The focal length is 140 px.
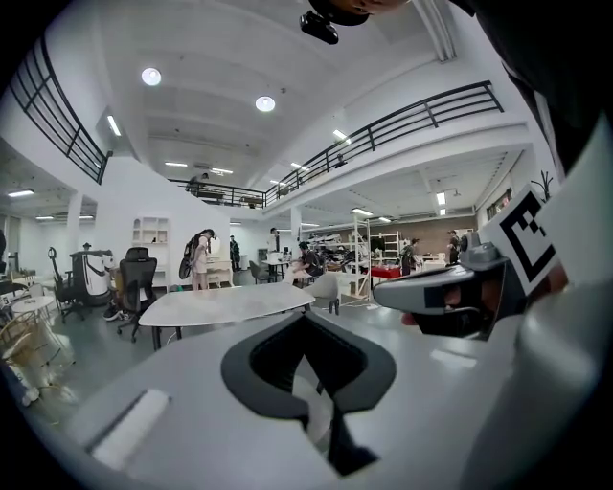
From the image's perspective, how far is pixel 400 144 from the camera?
78.07 inches

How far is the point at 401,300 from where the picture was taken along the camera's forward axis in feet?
0.47

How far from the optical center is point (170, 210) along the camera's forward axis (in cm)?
283.3

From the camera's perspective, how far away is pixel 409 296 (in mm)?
134

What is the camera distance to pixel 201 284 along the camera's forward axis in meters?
2.58

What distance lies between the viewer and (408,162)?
1982mm

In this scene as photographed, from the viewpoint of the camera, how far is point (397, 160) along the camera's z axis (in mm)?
2129
